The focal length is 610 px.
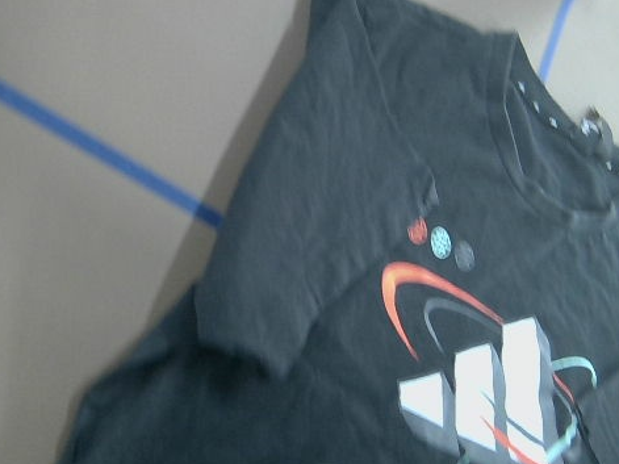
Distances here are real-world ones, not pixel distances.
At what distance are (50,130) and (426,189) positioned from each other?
249 mm

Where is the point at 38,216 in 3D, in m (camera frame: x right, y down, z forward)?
(-0.138, -0.008, 0.306)

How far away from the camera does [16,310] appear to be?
297mm

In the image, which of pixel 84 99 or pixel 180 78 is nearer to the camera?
pixel 84 99

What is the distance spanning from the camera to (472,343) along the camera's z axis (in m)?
0.442

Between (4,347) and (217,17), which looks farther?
(217,17)

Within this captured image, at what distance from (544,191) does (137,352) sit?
0.342 meters

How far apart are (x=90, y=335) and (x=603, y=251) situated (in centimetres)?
41.8

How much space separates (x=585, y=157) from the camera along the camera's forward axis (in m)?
0.520

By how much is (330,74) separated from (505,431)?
281 millimetres

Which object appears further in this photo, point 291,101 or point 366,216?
point 366,216

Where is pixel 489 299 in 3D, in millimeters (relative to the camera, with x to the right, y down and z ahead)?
(131, 49, 454)

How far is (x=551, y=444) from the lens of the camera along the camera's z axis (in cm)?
46.6

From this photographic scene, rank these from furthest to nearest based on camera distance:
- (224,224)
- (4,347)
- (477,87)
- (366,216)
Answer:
(477,87) > (366,216) > (224,224) > (4,347)

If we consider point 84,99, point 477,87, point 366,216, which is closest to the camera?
point 84,99

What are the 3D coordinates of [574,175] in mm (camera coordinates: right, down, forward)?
(218, -47, 515)

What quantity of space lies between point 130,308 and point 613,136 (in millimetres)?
446

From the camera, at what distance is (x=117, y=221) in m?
0.326

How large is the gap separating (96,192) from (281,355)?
14.2 centimetres

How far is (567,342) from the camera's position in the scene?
1.605ft

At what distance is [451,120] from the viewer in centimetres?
45.3

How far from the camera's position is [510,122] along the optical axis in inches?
19.06

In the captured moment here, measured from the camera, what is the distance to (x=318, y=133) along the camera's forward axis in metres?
0.388
